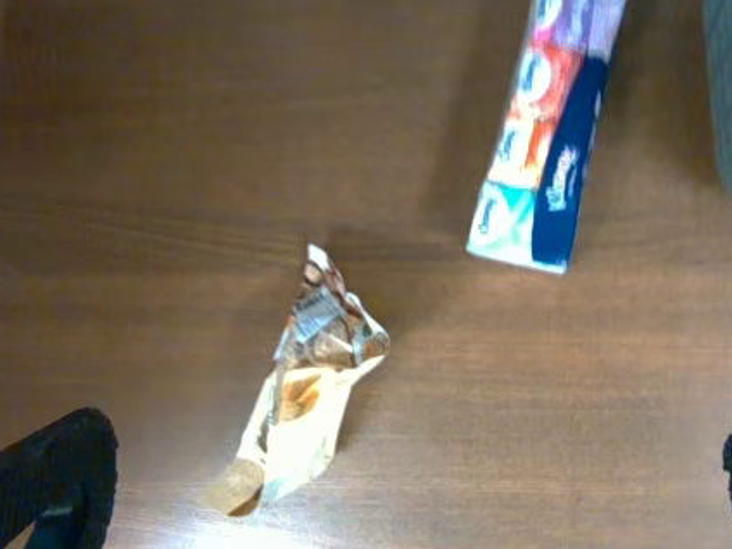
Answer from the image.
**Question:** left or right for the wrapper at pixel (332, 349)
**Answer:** Left for the wrapper at pixel (332, 349).

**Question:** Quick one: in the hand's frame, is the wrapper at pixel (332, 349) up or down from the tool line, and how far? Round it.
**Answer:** You'd move 17 centimeters down.

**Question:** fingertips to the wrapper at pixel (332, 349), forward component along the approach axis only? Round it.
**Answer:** About 26 centimeters along the axis.

